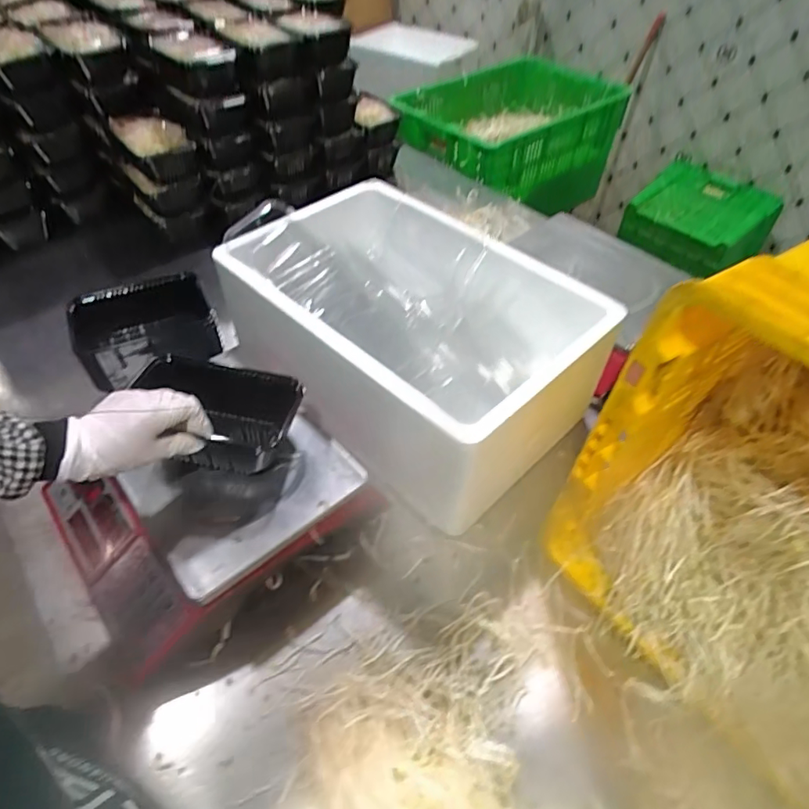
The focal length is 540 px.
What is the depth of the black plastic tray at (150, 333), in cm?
76.7
